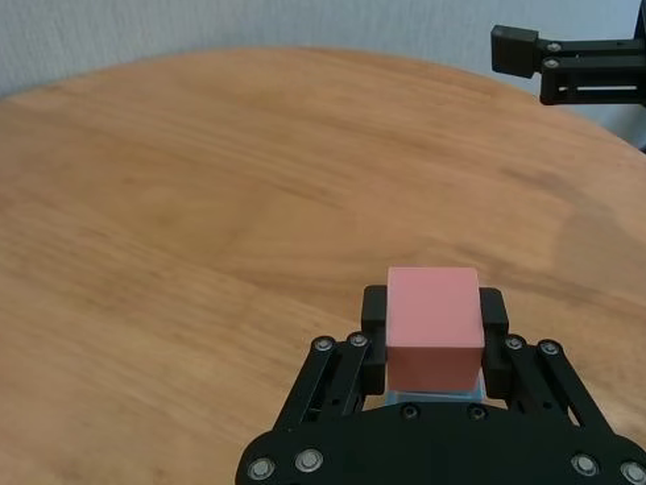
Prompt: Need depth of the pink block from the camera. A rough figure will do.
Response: 160 millimetres.

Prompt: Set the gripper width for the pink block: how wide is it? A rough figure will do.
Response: 29 millimetres.

